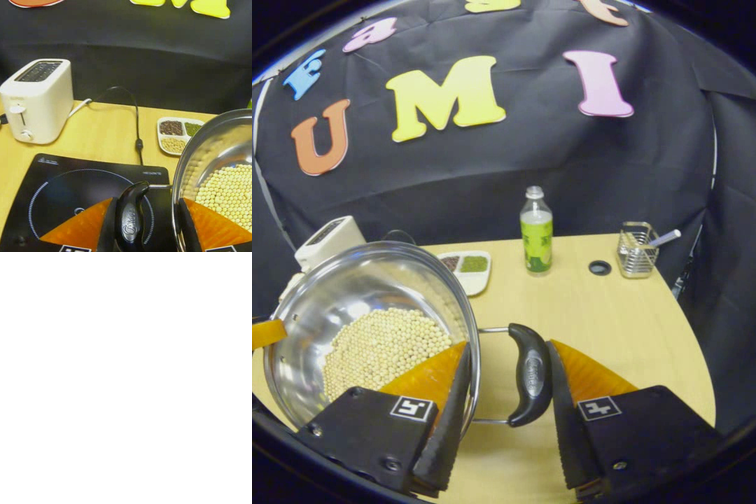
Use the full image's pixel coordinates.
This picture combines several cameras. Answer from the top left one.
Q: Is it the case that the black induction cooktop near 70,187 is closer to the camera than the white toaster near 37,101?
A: Yes.
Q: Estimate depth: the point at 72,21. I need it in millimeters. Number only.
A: 537
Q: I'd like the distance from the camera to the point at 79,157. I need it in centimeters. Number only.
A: 42.5
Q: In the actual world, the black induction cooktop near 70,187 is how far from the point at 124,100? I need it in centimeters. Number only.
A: 45.5
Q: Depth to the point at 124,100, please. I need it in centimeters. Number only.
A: 69.9
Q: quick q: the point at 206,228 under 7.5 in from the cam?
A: Yes.
